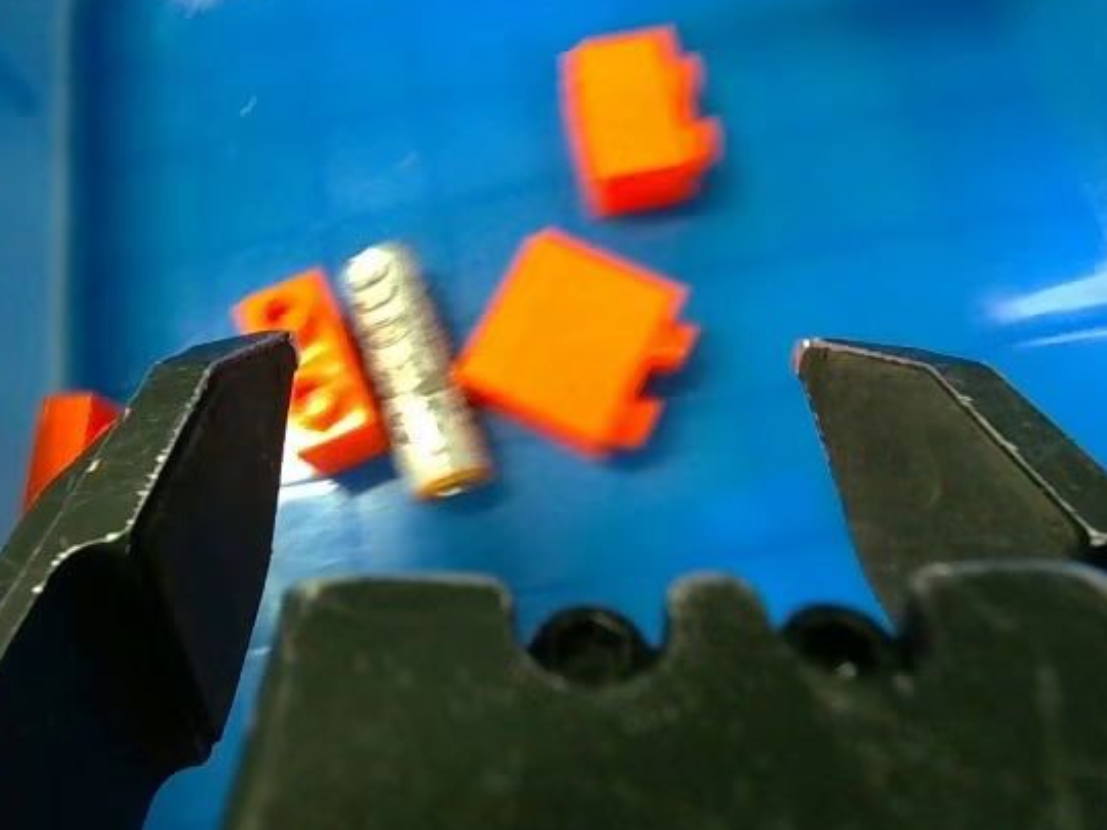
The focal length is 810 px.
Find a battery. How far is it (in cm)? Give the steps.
Location: (411, 368)
Endpoints: (372, 248), (454, 493)
Span in the image = √((454 − 372)² + (493 − 248)²) = 258 px
Real span ≈ 5.1 cm
Depth = focal length × real span ÷ span in the image = 810 × 5.1 ÷ 258 = 16.0 cm
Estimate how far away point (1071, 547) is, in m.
0.061
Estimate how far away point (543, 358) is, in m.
0.146
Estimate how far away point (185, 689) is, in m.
0.066
